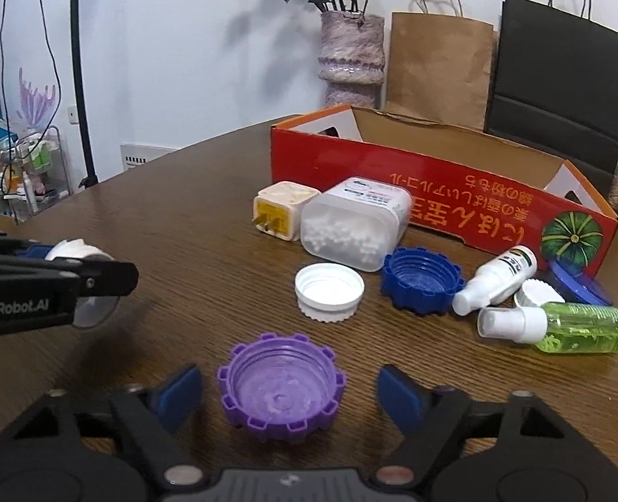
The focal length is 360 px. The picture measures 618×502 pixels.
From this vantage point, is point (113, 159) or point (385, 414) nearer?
point (385, 414)

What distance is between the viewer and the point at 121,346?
182 mm

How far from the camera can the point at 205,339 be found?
0.192 m

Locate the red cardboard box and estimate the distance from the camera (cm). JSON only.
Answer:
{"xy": [435, 187], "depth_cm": 28.8}

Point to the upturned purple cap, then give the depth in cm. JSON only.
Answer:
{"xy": [281, 388], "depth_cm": 15.1}

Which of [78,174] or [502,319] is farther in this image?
[78,174]

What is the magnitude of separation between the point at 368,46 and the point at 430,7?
0.600ft

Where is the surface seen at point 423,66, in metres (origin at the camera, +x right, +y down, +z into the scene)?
(0.226, -0.366, 0.614)

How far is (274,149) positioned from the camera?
1.112 ft

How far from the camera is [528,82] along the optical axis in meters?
0.488

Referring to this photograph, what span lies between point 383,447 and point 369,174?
22.9 centimetres

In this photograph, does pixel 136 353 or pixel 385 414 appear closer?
pixel 385 414

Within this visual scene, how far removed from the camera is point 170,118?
1055 mm

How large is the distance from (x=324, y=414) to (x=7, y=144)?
2.090 meters

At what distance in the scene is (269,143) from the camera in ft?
1.853

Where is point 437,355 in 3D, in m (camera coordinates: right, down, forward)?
(0.074, 0.058, 0.190)

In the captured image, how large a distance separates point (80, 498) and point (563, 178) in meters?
0.528

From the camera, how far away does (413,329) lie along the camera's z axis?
0.208 m

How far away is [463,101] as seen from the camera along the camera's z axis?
59.4 centimetres
